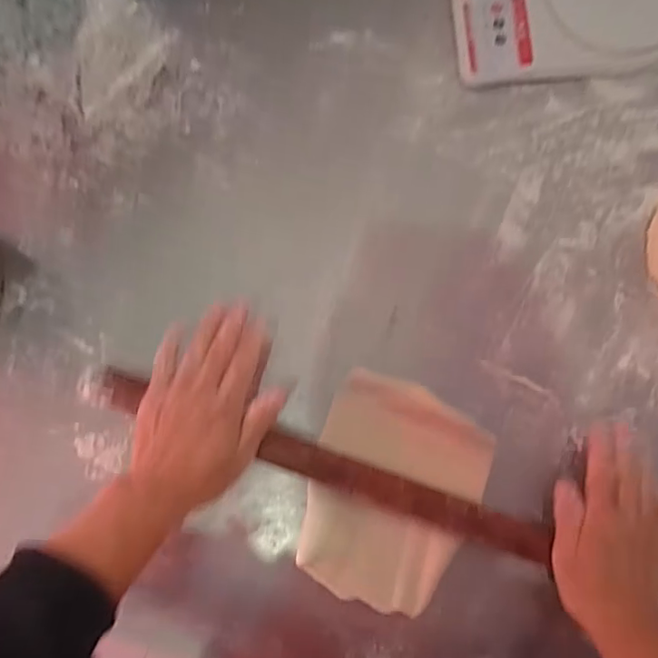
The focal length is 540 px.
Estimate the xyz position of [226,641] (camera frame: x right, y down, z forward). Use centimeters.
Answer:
(-8.4, 25.6, 41.4)

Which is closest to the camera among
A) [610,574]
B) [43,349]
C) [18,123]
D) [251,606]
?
[610,574]

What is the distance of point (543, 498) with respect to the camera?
0.446 metres

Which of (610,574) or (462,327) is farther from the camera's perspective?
(462,327)

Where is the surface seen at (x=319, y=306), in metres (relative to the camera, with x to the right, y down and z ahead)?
(-0.008, -0.017, 0.492)

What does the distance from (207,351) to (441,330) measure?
0.671 ft

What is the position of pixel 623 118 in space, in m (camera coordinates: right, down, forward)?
(0.277, -0.192, 0.533)

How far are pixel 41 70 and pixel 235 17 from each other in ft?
0.602

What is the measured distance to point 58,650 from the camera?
29.0 cm

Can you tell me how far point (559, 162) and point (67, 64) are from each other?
45.9cm

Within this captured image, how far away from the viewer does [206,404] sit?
40.0 centimetres

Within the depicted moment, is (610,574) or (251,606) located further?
(251,606)

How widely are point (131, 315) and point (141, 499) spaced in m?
0.186

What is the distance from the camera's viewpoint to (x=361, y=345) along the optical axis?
0.484 metres

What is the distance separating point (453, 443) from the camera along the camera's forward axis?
44.3 centimetres

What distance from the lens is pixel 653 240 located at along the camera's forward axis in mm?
501

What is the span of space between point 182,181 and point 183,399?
0.710 ft

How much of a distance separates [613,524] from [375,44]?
46.7 cm

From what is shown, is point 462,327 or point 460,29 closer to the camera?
point 462,327

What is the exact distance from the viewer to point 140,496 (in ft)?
1.150

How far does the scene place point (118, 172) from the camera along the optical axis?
0.523 meters

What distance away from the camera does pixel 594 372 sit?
1.559ft

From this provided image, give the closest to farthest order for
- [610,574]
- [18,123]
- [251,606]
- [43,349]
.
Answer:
1. [610,574]
2. [251,606]
3. [43,349]
4. [18,123]
